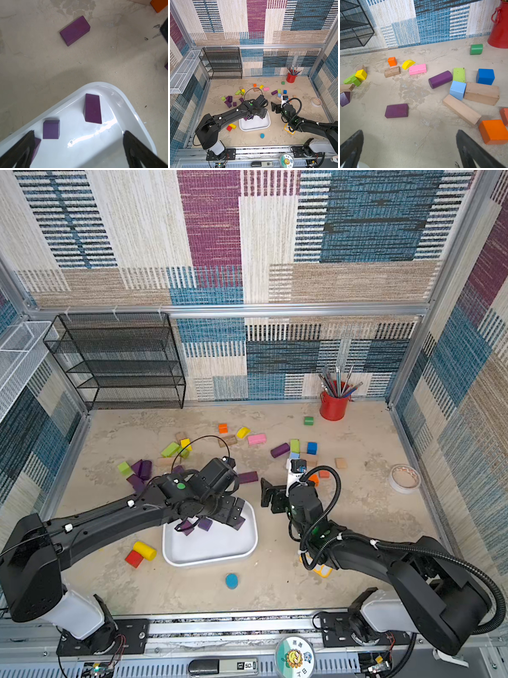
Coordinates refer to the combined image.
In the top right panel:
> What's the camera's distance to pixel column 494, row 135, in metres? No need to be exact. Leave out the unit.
0.17
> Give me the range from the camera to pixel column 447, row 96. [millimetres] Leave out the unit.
244
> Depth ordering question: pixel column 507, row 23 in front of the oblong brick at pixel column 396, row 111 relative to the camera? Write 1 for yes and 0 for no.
0
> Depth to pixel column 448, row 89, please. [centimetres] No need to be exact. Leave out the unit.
28
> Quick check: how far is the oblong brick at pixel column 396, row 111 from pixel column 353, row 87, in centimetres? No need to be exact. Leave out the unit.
24
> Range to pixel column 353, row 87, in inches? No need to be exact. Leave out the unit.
13
